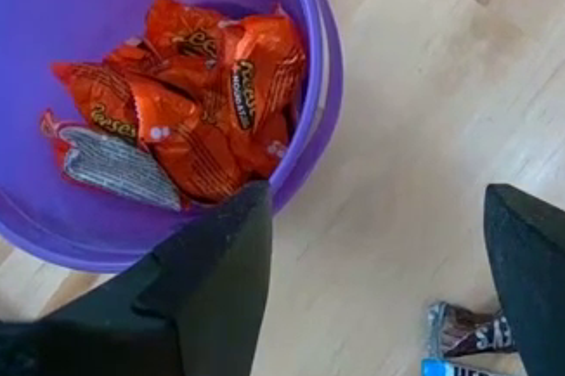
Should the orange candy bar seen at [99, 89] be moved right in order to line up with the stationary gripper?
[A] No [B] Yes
[B] Yes
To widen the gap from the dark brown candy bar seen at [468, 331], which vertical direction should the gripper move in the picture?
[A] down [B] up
[B] up
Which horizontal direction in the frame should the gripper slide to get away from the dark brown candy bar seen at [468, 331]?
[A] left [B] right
[A] left
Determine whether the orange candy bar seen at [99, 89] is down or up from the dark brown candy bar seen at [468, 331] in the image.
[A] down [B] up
[B] up
